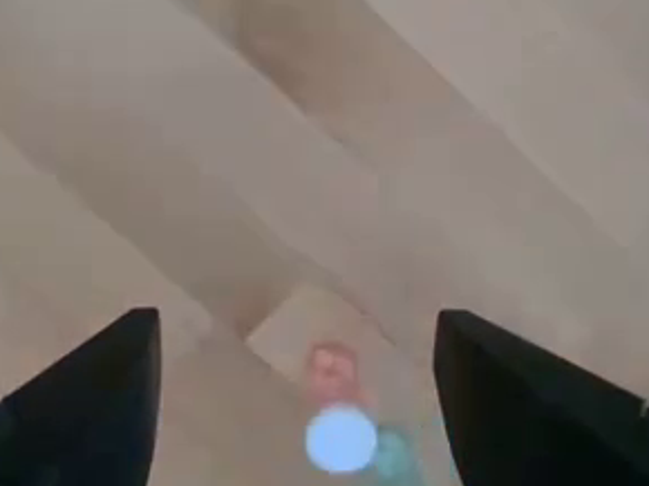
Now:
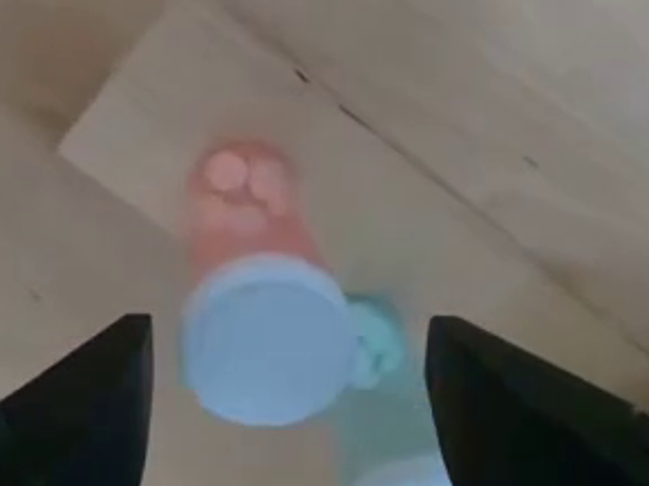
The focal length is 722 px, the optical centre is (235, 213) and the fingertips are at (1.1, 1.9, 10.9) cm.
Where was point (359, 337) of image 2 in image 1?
[384, 447]
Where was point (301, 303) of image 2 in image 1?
[356, 425]
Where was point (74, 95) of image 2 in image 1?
[257, 317]
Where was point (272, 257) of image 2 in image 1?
[343, 402]
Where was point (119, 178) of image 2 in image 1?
[272, 357]
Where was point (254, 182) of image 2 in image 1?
[336, 365]
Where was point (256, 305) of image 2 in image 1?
[340, 420]
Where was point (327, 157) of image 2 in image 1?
[372, 356]
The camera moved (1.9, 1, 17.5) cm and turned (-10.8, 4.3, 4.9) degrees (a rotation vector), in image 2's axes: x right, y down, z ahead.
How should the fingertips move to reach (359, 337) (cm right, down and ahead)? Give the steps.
Same point in image 1: (384, 447)
Lens distortion: too large to triangulate
Depth by eye ≈ 16.7 cm
Right of the camera = (x − centre x) × depth / focal length = (359 − 235) × 16.7 / 722 = 2.9 cm
Down from the camera = (y − centre y) × depth / focal length = (337 − 213) × 16.7 / 722 = 2.9 cm
From the fingertips = (right, down, depth) − fingertips = (2.9, 2.9, 16.7) − (1.1, 1.9, 10.9) = (1.8, 1.0, 5.8) cm
Between the fingers? no
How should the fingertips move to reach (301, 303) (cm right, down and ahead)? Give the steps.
Same point in image 1: (356, 425)
Lens distortion: small, but there's too little parallax to triangulate reliably
Depth by eye ≈ 10.5 cm
Right of the camera = (x − centre x) × depth / focal length = (301 − 235) × 10.5 / 722 = 1.0 cm
Down from the camera = (y − centre y) × depth / focal length = (303 − 213) × 10.5 / 722 = 1.3 cm
From the fingertips = (right, down, depth) − fingertips = (1.0, 1.3, 10.5) − (1.1, 1.9, 10.9) = (-0.1, -0.6, -0.4) cm
Between the fingers? yes
